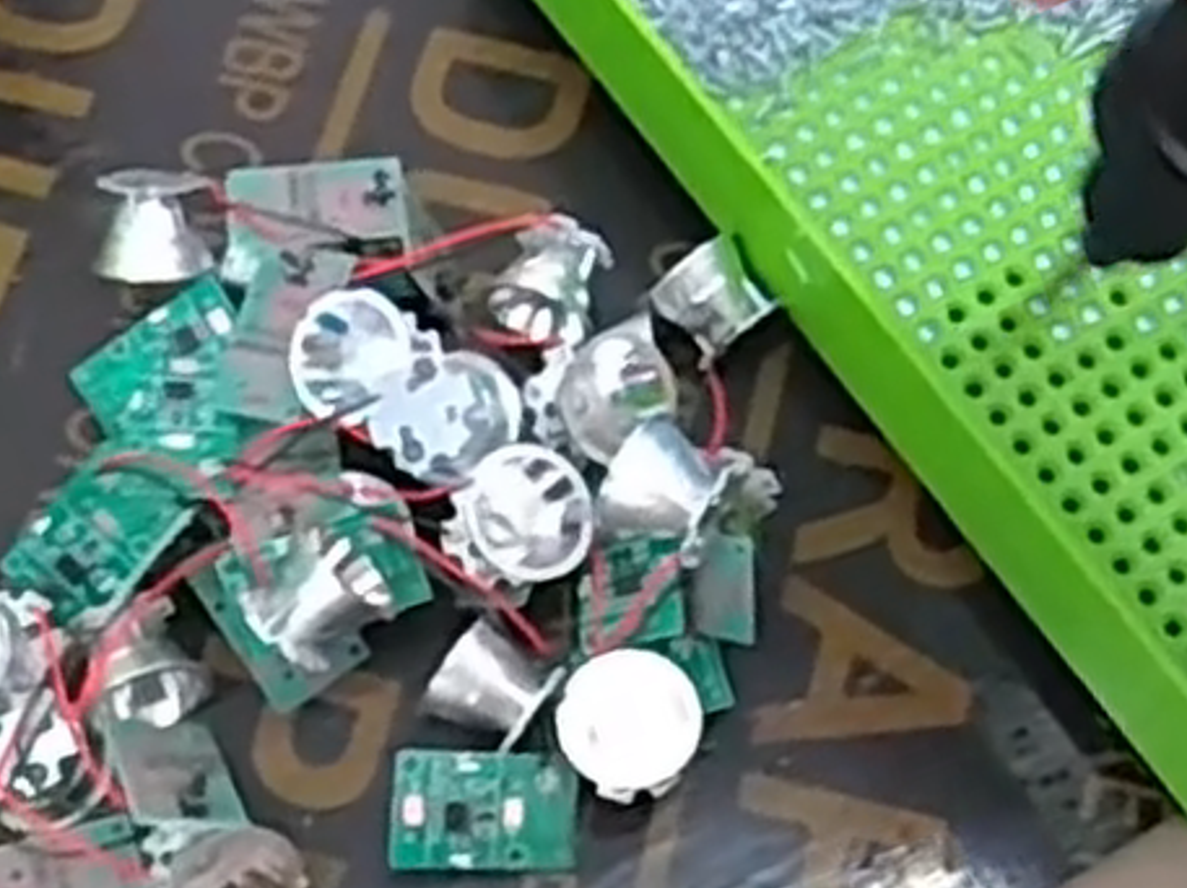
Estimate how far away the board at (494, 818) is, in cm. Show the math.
Opposite edges: (389, 809), (576, 814)
Real size ≈ 3.2 cm
Size in the image = sqrt((576 - 389)^2 + (814 - 809)^2) = 187 px
Focal length ≈ 1780 px
Depth = focal length * real size / size in the image = 1780 * 3.2 / 187 = 30.5 cm
